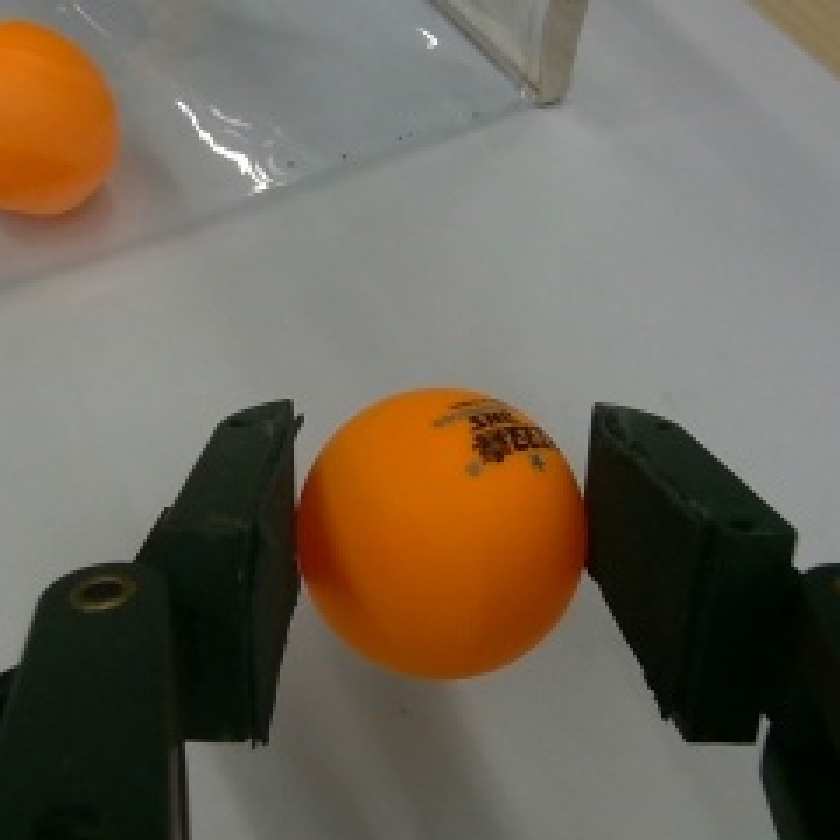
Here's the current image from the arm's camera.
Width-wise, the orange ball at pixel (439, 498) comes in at 1.3 inches.
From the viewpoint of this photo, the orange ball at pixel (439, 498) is 3.0 inches away.
